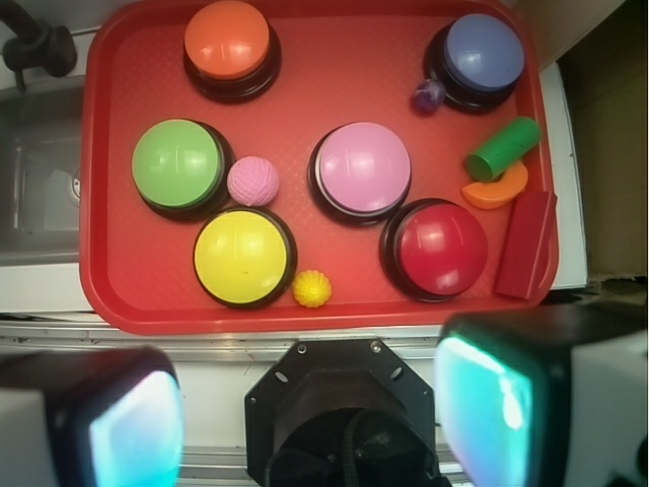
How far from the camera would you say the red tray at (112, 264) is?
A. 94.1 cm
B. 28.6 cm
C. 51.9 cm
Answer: B
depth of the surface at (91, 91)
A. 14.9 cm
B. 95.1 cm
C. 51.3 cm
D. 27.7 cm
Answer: D
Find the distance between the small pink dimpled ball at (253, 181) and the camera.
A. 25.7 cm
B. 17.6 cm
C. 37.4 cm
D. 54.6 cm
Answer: A
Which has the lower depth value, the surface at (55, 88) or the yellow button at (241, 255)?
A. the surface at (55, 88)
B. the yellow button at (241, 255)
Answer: B
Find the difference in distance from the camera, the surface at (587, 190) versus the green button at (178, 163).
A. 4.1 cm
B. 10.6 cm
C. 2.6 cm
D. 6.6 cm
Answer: A
